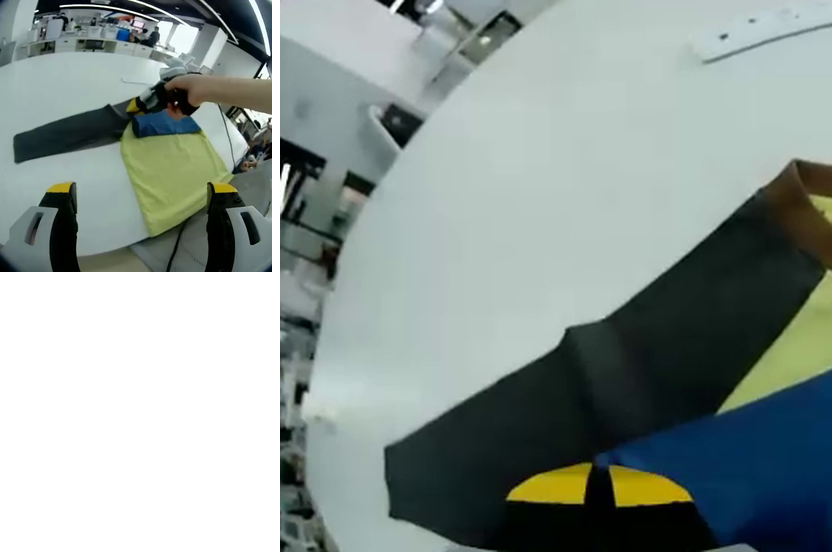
- Compute the depth of the dark grey sleeve located at x=589, y=398 in camera coordinates. Answer in m. Number only.
= 0.163
- Compute the depth of the surface at x=637, y=261 in camera coordinates. Answer in m. Number only.
= 0.184
- Compute the depth of the surface at x=546, y=31 in camera coordinates. Answer in m. Number only.
= 0.536
- Compute the depth of the white table located at x=605, y=158 in camera coordinates. Answer in m. Number only.
= 0.241
- Compute the depth of the surface at x=452, y=271 in camera coordinates. Answer in m. Number only.
= 0.348
- Compute the depth of the surface at x=619, y=51 in camera coordinates. Answer in m. Number only.
= 0.302
